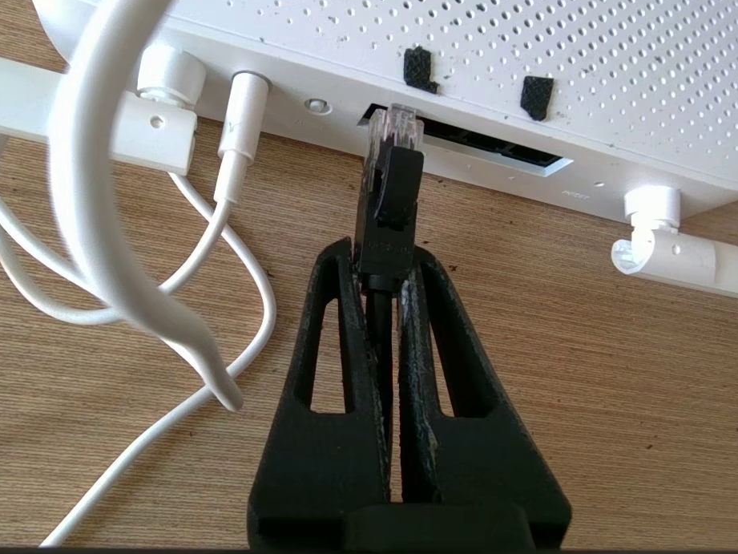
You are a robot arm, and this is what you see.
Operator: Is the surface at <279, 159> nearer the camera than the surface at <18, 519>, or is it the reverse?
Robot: The surface at <18, 519>
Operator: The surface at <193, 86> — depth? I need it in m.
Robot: 0.115 meters
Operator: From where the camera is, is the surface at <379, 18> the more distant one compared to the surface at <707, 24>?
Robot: No
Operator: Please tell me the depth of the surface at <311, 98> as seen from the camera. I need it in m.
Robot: 0.127 meters
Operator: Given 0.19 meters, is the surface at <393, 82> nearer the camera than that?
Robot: Yes
